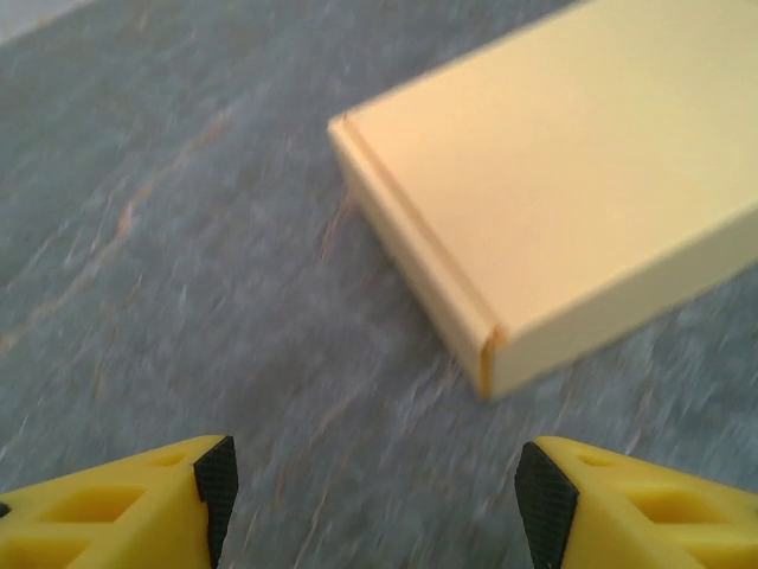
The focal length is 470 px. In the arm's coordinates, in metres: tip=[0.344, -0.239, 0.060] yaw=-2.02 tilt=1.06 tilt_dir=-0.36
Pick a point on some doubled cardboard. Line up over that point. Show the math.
Doubled cardboard: pixel (557, 186)
Where the gripper would land: (409, 500)
Offset right in the picture ≈ 0.049 m
Offset up in the picture ≈ 0.070 m
Picture right, in the arm's axes = (cos(yaw), sin(yaw)) = (cos(-2.02), sin(-2.02)) = (-0.434, -0.901)
Picture up, in the arm's axes = (-sin(yaw), cos(yaw)) = (0.901, -0.434)
Move = offset right · picture right + offset up · picture up = 0.049 · (-0.434, -0.901) + 0.070 · (0.901, -0.434) = (0.042, -0.075) m
New position = tip + move = (0.344, -0.239) + (0.042, -0.075) = (0.386, -0.314) m
Distance to move = √(0.042² + (-0.075)²) = 0.086 m
Lined up before moving (within 0.02 m)? 0.086 ≥ 0.02, so no
